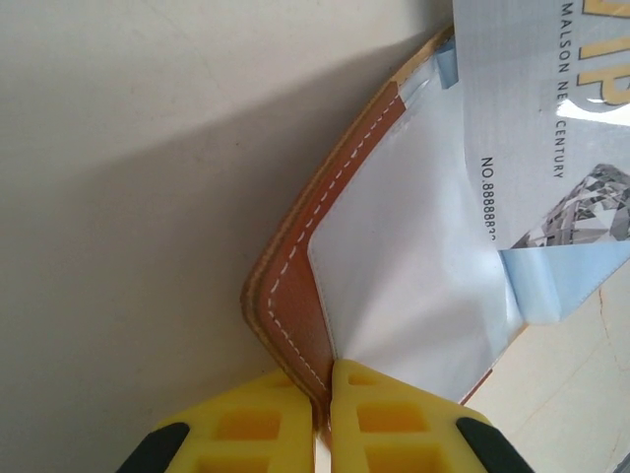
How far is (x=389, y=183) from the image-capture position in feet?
0.311

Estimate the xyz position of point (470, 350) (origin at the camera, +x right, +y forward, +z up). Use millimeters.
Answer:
(51, 127, -38)

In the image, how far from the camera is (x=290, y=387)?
0.076 metres

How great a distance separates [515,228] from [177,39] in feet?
0.319

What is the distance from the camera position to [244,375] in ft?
0.291

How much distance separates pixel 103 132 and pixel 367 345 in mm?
76

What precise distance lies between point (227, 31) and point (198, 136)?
0.068ft

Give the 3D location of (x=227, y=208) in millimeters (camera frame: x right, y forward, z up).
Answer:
(-18, 79, 6)

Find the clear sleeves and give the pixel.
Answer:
(413,296)

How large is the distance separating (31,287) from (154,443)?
3.4cm

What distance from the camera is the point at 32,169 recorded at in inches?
2.44

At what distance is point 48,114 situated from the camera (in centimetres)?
6.2

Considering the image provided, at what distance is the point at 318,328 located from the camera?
8.7cm

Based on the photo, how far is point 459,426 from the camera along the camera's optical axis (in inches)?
2.39

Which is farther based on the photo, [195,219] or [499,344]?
[499,344]

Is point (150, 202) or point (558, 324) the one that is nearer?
point (150, 202)

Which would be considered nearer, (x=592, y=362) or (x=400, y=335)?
(x=400, y=335)

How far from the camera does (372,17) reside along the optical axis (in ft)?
0.288
